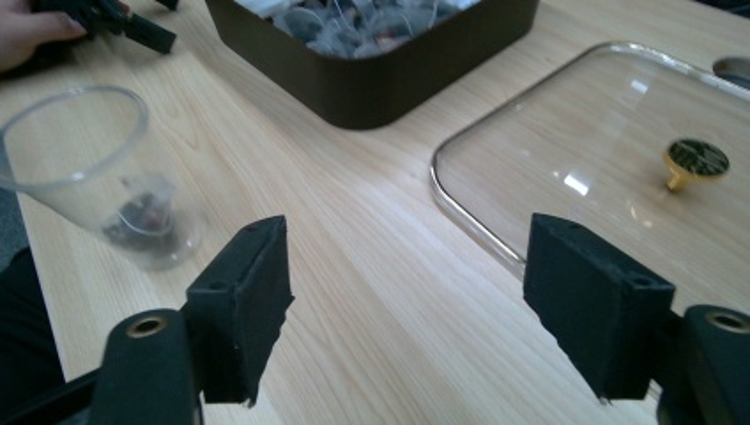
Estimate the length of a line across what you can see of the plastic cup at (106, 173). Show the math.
Actual span ~ 6.6 cm
Edges: (76, 226), (146, 105)
Span in the image = sqrt((146 - 76)**2 + (226 - 105)**2) = 140 px
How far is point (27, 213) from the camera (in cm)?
27.4
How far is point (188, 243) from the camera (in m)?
0.238
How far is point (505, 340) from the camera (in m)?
0.203
